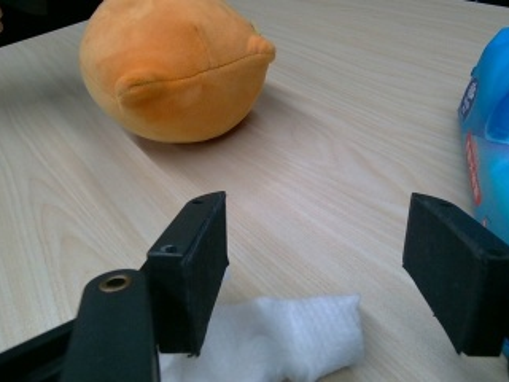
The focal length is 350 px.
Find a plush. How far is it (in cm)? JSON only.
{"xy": [177, 58], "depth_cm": 21.1}
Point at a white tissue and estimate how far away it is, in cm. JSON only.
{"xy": [277, 339], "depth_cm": 15.2}
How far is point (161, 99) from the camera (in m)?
0.213
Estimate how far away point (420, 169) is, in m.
0.233
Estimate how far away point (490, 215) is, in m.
0.157
